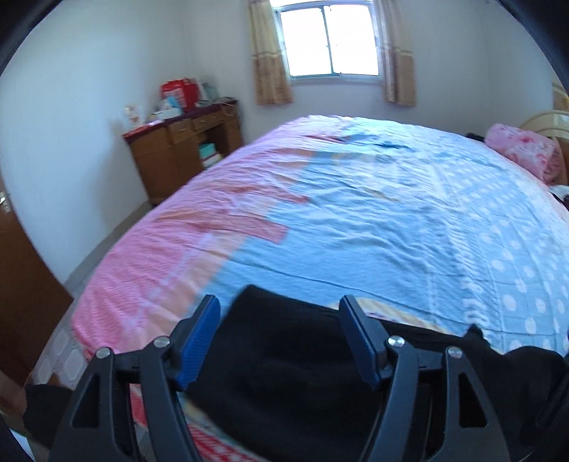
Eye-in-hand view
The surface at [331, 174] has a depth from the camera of 47.7 cm.
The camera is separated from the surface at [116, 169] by 146.9 cm.
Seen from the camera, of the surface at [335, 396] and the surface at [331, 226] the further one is the surface at [331, 226].
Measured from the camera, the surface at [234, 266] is 26.7 cm away.
